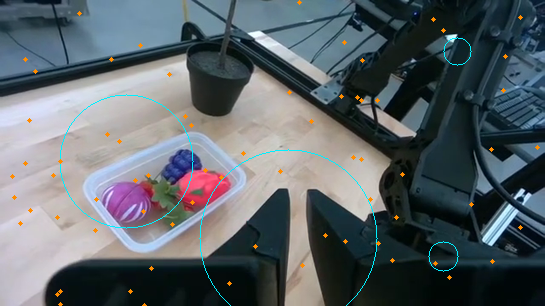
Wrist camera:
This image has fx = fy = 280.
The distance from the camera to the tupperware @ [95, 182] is 31 cm.
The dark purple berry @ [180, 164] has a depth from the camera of 38 cm.
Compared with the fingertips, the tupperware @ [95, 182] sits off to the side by 22 cm to the left.
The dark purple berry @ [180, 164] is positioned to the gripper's left.
